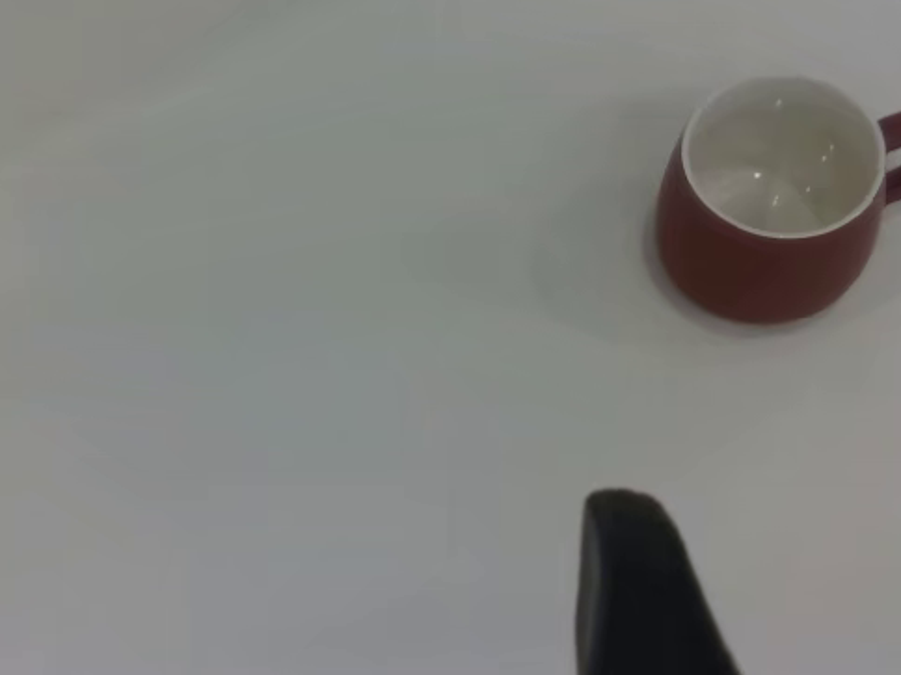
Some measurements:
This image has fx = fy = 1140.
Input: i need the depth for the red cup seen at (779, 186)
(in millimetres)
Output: From the lens, the red cup seen at (779, 186) is about 542mm away.
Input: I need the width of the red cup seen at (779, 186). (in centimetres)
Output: To fit around the red cup seen at (779, 186), the fingers should spread 8.5cm.
